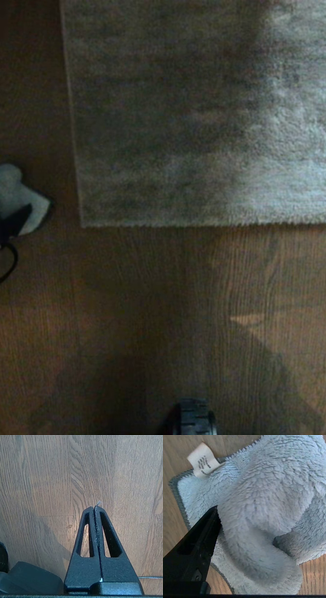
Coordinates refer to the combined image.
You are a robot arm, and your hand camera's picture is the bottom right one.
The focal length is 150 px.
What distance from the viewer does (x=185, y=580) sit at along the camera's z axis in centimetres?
7.0

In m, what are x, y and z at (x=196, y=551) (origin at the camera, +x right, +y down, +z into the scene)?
(-0.024, 0.018, 0.079)

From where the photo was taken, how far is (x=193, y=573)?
7.7 cm

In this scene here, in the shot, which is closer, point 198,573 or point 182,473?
point 198,573

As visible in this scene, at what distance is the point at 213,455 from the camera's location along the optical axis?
0.12m

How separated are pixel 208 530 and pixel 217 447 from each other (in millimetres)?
63

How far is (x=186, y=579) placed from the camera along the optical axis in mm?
71

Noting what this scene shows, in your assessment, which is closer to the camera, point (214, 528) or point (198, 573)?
point (198, 573)

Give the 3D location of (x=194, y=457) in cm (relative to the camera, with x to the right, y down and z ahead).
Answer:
(-3.7, -4.5, 11.9)

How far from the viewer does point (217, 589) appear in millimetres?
183

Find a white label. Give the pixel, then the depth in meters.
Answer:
[203, 460], 0.119 meters

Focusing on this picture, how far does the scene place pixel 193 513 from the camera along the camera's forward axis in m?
0.13

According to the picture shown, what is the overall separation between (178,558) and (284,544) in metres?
0.07

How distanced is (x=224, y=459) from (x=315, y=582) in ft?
0.57

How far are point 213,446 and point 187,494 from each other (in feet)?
0.15

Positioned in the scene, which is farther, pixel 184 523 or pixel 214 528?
pixel 184 523

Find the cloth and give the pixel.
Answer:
(277, 491)

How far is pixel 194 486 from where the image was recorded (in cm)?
12.9

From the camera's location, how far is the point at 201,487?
12.8 cm
